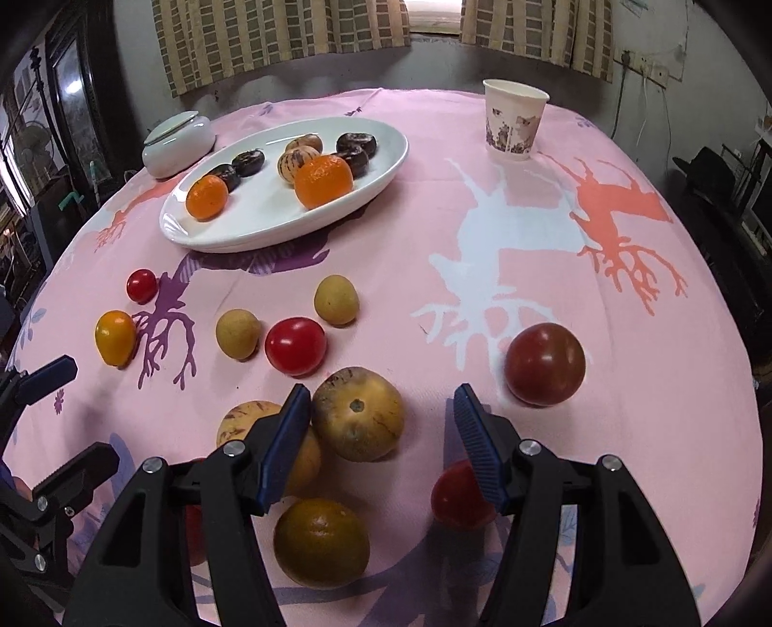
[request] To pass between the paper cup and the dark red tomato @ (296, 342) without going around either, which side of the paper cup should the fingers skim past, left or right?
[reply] left
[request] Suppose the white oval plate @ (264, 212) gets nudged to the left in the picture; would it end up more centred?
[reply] no
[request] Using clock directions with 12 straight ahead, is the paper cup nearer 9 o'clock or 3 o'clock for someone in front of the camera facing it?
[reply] 9 o'clock
